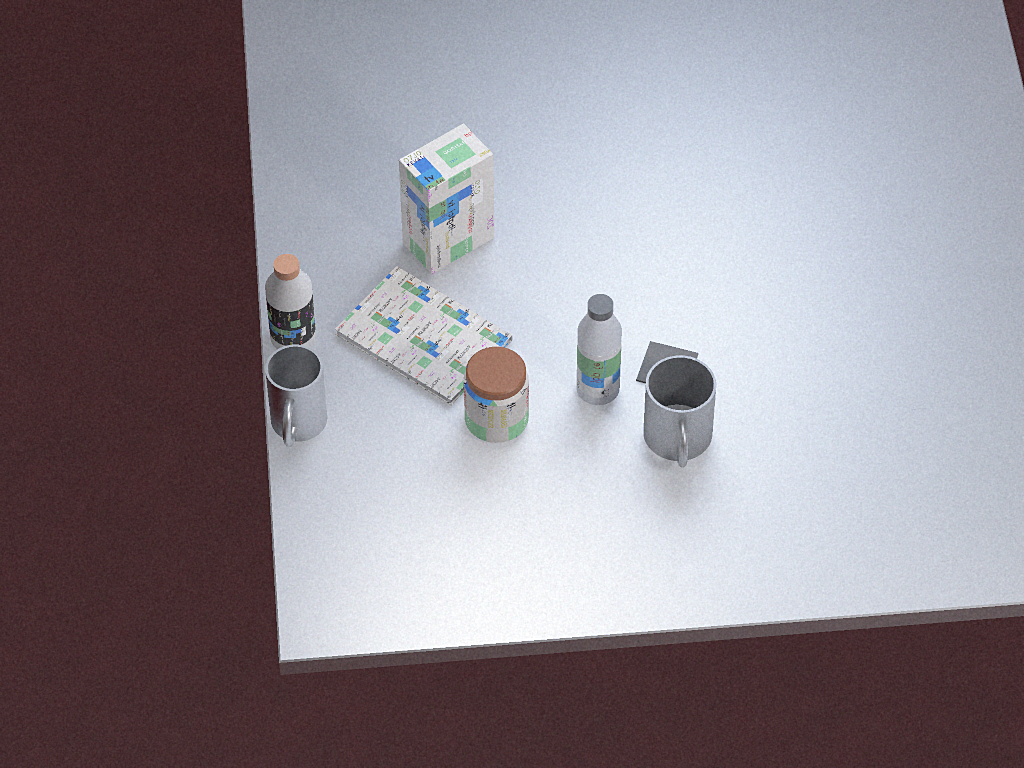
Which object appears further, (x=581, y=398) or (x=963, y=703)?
(x=963, y=703)

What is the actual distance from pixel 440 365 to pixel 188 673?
1.03m

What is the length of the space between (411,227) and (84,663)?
1106 mm

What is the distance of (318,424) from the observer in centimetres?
382.2

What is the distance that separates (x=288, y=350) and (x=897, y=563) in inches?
29.24

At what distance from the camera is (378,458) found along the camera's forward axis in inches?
150.26

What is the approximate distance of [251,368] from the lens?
16.584 ft

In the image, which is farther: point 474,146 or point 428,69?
point 428,69

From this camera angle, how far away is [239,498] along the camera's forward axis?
491.1 centimetres

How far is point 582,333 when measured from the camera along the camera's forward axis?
3.77 m

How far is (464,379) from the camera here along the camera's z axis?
378.4cm

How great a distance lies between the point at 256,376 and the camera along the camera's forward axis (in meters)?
5.05

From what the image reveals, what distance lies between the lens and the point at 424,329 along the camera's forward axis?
3914 millimetres

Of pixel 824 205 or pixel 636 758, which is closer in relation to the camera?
pixel 824 205

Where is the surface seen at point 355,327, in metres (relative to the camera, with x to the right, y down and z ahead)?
(-0.187, -0.068, 3.916)

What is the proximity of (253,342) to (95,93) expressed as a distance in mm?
588

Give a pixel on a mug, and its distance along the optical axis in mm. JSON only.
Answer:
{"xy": [296, 393], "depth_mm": 3754}

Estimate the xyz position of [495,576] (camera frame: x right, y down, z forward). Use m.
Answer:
(-0.019, 0.219, 3.719)
